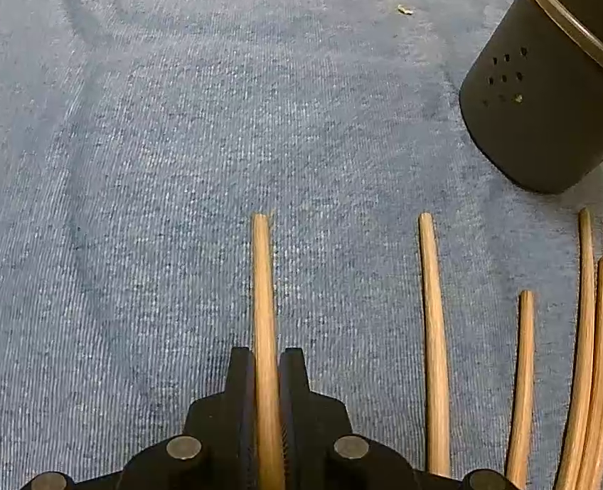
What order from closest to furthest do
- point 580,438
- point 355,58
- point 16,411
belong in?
point 16,411, point 580,438, point 355,58

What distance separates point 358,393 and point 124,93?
0.149 m

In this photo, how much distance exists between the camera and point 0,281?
126 mm

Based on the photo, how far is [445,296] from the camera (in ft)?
0.498

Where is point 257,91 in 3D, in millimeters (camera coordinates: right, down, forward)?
(-18, -65, 177)

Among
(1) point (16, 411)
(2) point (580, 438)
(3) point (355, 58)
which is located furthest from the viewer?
(3) point (355, 58)

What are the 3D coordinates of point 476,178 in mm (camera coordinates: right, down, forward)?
(76, -28, 177)

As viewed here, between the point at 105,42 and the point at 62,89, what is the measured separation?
0.113ft

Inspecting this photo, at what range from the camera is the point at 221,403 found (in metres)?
0.098

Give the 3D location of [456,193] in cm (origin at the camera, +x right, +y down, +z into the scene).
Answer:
(6.4, -2.1, 17.2)

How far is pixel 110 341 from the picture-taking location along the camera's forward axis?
126mm

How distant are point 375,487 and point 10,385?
116 millimetres

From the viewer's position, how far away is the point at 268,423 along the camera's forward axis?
0.408ft

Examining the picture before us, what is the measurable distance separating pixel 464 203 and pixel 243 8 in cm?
14.5

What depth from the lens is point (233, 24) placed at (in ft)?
0.636

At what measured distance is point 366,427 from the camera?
0.129 m

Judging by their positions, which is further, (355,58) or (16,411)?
(355,58)

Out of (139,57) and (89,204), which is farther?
(139,57)

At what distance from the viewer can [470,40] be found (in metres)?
0.221

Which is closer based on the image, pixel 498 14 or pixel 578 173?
pixel 578 173

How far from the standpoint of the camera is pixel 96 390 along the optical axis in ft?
0.390

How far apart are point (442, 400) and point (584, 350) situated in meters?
0.073
